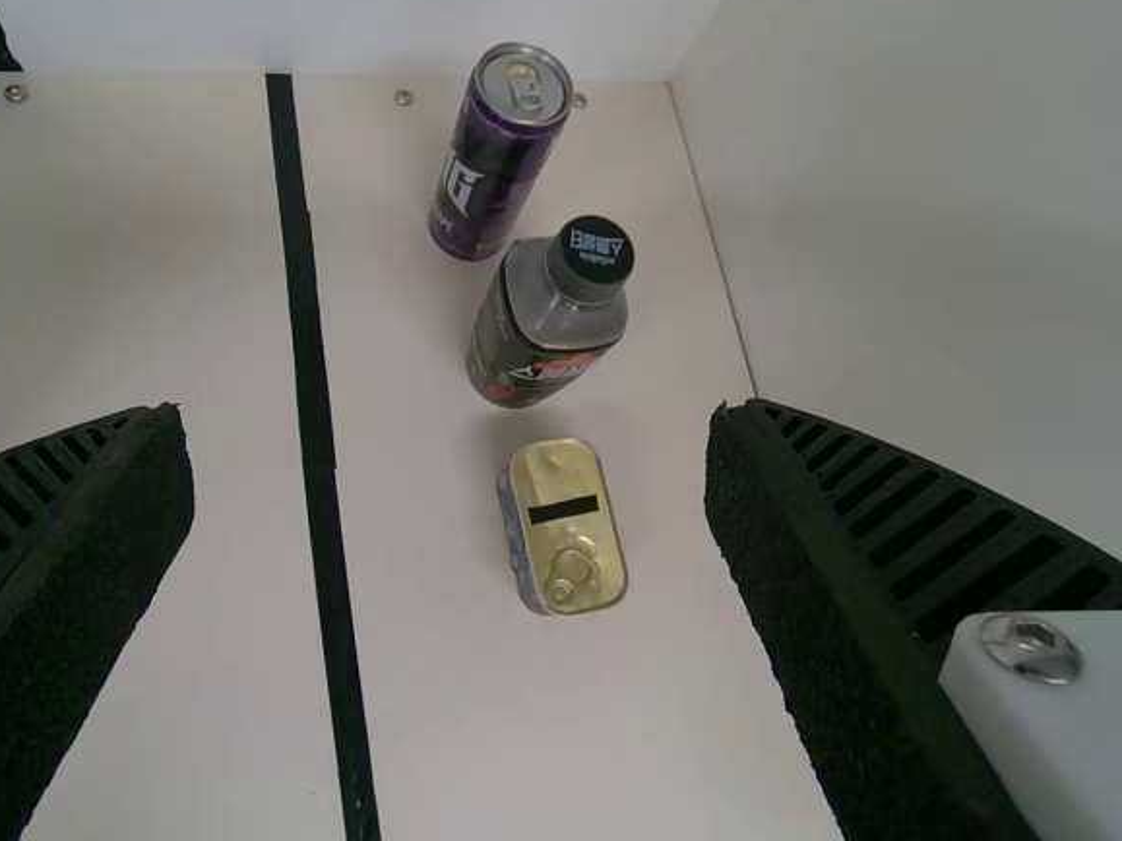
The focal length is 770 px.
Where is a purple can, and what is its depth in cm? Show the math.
Position in the image: (516, 99)
Edge pixels: (451, 138), (542, 166)
Size in the image = √((542 − 451)² + (166 − 138)²) = 95 px
Physical size ≈ 5.4 cm
Depth = focal length × physical size / size in the image = 770 × 5.4 / 95 = 43.8 cm
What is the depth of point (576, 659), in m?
0.46
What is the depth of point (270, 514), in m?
0.45
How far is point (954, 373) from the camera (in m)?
0.40
